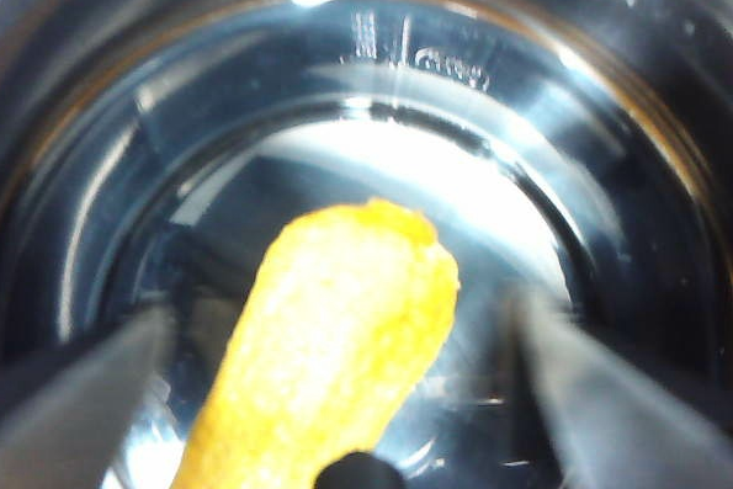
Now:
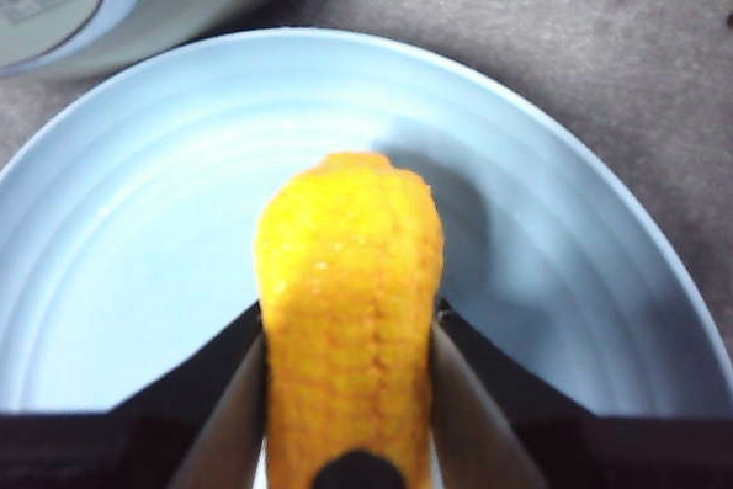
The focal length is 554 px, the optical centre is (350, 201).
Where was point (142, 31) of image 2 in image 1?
out of view
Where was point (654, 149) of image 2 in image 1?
out of view
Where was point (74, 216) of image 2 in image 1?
out of view
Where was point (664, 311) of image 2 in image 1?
out of view
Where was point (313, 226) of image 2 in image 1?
moved
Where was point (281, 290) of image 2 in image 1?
moved
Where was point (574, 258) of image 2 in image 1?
out of view
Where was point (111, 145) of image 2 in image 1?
out of view
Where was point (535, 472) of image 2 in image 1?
on the gripper
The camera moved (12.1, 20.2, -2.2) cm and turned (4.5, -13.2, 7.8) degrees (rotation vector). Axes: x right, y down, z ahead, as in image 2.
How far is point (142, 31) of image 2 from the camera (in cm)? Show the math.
Match in image 1: out of view, so can't triangulate
Depth ≈ 13.3 cm
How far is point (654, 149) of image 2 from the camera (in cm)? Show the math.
Match in image 1: out of view, so can't triangulate
Depth ≈ 12.9 cm
